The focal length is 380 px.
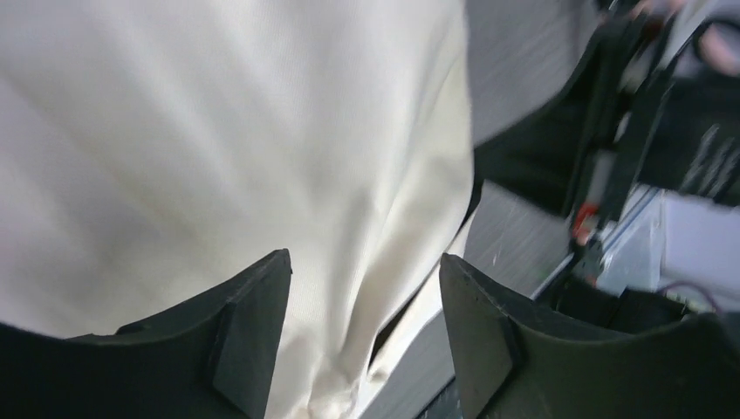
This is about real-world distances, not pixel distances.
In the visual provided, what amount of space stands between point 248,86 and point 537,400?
0.739 feet

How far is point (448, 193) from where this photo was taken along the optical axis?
0.240 meters

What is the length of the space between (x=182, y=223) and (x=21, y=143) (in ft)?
0.276

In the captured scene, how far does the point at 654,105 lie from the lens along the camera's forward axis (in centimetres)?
14.9

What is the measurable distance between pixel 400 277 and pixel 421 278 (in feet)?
0.068

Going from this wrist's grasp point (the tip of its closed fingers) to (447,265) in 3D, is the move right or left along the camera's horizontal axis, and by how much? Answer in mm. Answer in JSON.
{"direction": "right", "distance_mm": 30}

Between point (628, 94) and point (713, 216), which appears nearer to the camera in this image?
point (628, 94)

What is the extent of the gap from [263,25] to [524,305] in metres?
0.219

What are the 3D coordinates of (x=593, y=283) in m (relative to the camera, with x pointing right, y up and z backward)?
(0.328, -0.106, -0.547)

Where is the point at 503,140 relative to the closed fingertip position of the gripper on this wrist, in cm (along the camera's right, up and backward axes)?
(8.4, 6.0, -7.6)

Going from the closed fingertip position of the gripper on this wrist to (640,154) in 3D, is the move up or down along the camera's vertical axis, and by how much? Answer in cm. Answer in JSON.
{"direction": "up", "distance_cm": 4.2}

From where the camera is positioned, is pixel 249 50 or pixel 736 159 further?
pixel 249 50

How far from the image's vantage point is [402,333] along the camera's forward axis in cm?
26.1

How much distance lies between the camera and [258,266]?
0.398 ft

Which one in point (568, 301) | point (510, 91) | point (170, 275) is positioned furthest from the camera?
point (568, 301)

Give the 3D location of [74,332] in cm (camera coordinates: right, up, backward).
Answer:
(-16.9, -7.0, -21.4)

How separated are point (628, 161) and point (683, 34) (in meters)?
0.062

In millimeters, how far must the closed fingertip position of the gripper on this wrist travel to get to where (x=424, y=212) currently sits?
100

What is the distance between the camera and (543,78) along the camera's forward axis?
0.391 metres

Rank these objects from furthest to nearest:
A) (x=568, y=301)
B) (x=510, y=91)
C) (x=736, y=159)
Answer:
(x=568, y=301) > (x=510, y=91) > (x=736, y=159)

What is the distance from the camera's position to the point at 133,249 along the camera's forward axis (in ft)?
0.723

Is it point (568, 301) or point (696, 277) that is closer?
point (568, 301)

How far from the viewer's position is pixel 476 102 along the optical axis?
0.346 m

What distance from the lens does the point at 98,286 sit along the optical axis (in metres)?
0.215

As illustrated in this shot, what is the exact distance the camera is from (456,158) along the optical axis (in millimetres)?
238

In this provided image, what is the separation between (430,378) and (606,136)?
32.8 centimetres

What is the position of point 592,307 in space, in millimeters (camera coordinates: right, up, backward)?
(279, -122, -467)
